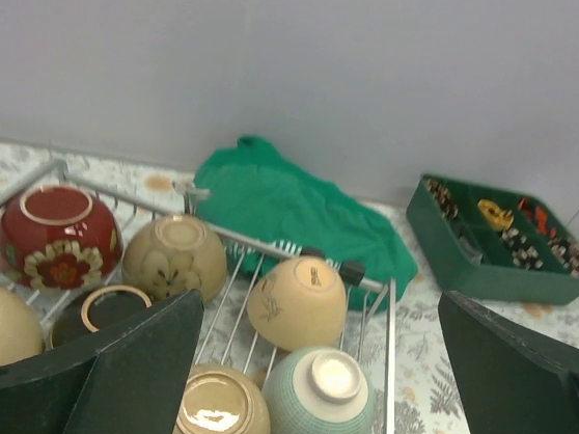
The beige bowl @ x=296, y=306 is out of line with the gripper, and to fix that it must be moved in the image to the right.
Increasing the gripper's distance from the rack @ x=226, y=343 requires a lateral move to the right.
